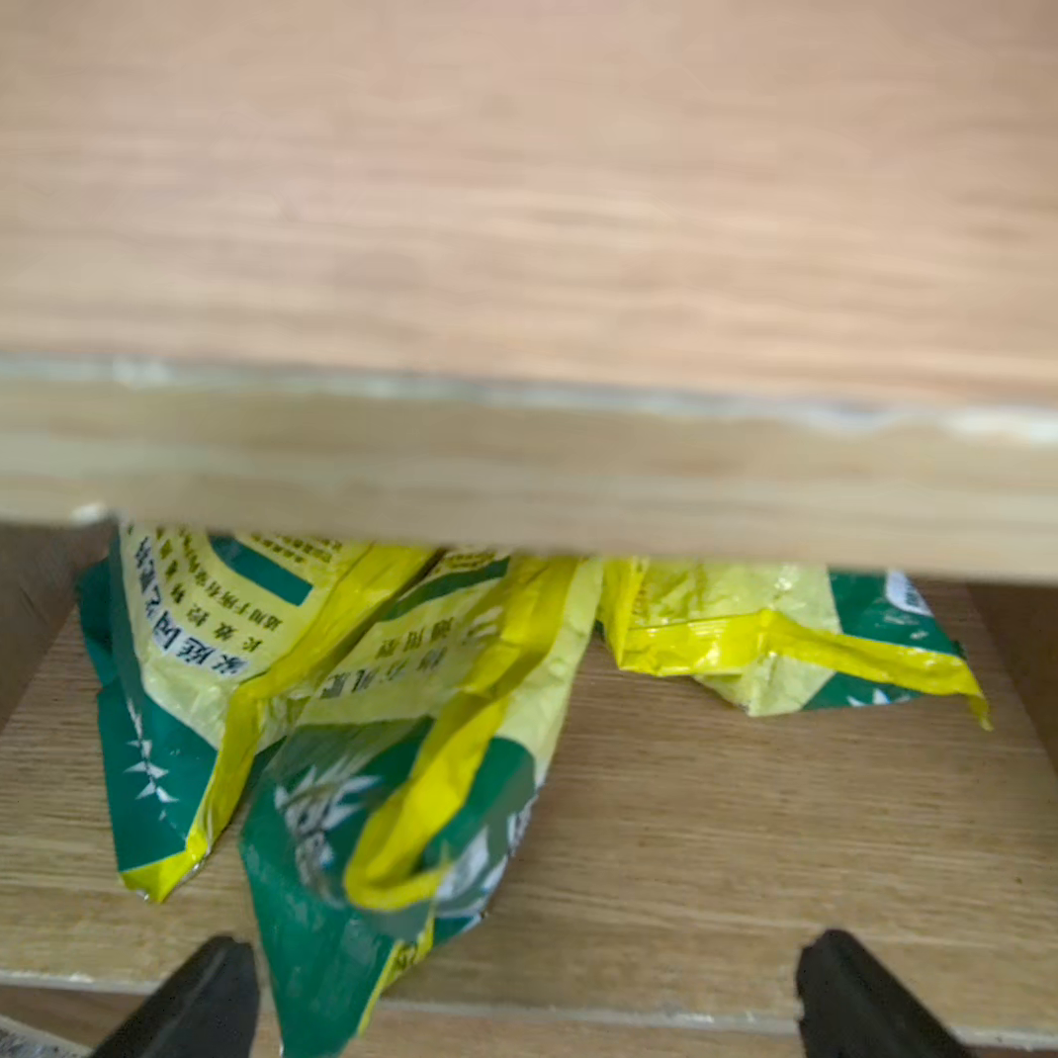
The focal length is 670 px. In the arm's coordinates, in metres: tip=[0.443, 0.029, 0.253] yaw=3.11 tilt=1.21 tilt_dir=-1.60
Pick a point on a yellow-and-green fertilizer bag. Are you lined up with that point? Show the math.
Yellow-and-green fertilizer bag: at (396, 769)
Spot straight below the gripper: (521, 975)
Gap right in the picture ≈ -0.018 m
Gap up in the picture ≈ 0.019 m
Picture right, in the arm's axes = (cos(yaw), sin(yaw)) = (cos(3.11), sin(3.11)) = (-1.000, 0.032)
Picture up, in the arm's axes = (-sin(yaw), cos(yaw)) = (-0.032, -1.000)
Move = gap right × picture right + gap up × picture up = -0.018 × (-1.000, 0.032) + 0.019 × (-0.032, -1.000) = (0.017, -0.020) m
New position = tip + move = (0.443, 0.029) + (0.017, -0.020) = (0.460, 0.009) m
Length of the move = √(0.017² + (-0.020)²) = 0.026 m
Lined up (within 0.02 m)? 0.026 ≥ 0.02, so no
